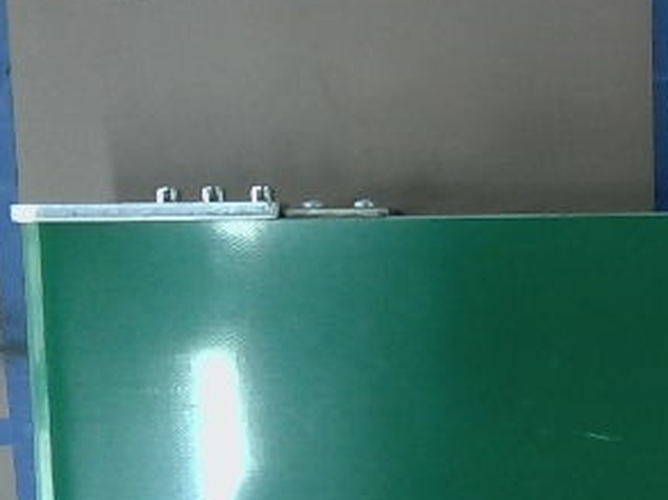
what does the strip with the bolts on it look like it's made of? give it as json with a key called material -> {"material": "metal"}
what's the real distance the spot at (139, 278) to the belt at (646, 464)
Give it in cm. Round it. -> 17
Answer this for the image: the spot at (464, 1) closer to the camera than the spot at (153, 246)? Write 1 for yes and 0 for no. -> 0
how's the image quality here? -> it's a bit soft and grainy, with a bright glare.
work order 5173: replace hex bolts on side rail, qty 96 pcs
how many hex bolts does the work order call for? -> 96 pcs
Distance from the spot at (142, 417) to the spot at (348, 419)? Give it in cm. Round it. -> 6
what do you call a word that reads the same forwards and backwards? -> it's called a palindrome.
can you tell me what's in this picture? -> a shiny green flat surface, like a conveyor belt, with a metal strip and some bolts along its top edge, and a plain grey-brown area behind it.
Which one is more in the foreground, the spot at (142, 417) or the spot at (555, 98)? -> spot at (142, 417)
